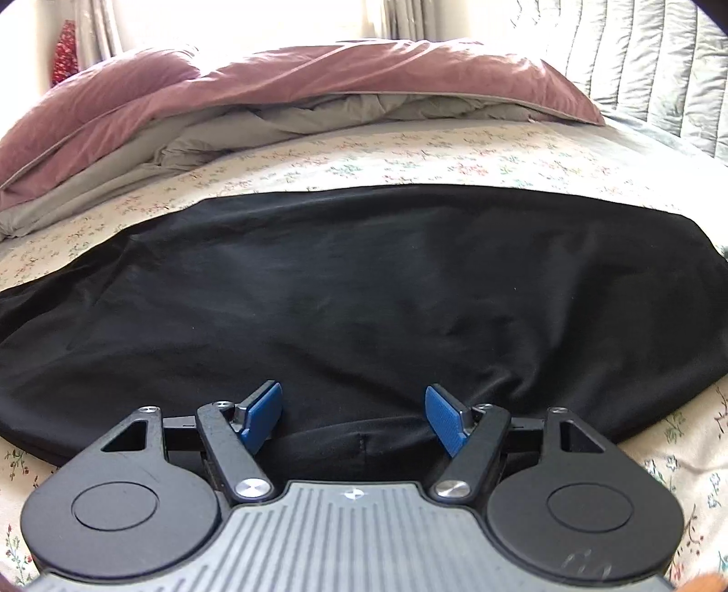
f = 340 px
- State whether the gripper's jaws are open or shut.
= Open
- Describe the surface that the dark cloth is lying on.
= It is lying on a bed covered with a pale, flower-patterned sheet.
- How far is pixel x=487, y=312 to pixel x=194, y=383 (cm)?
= 16.6
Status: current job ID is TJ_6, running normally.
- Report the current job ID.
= The current job ID is TJ_6.
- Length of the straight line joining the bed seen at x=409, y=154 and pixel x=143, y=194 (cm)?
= 42.2
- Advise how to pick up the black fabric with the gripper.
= Pinch the near edge between the two fingers and lift slowly so that it doesn't drag or bunch up.
